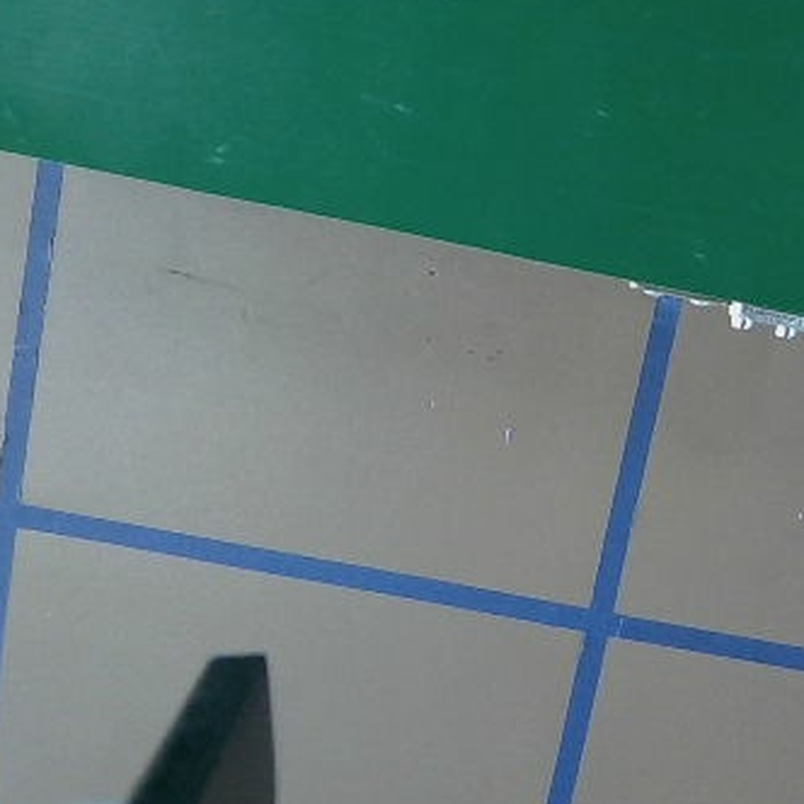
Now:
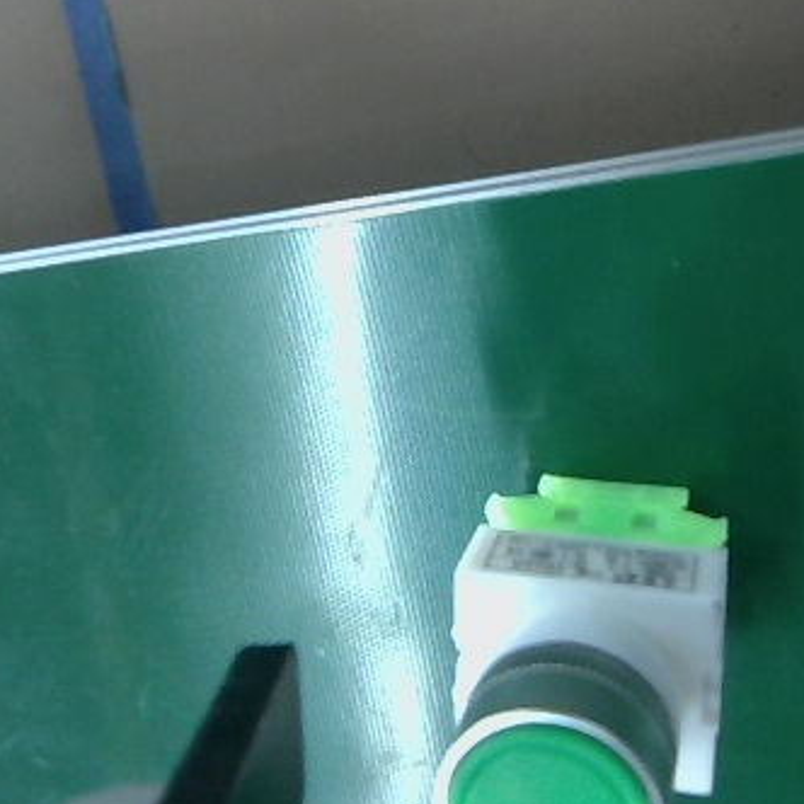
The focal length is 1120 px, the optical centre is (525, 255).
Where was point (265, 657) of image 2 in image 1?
on the gripper
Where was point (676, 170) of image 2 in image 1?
out of view
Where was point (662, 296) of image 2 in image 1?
out of view
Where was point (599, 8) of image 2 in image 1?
out of view
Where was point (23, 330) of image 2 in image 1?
out of view
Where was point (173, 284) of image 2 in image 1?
out of view
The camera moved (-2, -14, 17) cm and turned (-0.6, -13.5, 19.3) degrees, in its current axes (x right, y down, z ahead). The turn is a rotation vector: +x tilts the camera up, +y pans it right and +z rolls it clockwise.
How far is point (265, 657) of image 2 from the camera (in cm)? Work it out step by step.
Same point in image 1: it moves with the camera, so can't triangulate
Depth ≈ 14.1 cm
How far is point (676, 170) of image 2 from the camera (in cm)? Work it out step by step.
Same point in image 1: out of view, so can't triangulate
Depth ≈ 17.3 cm
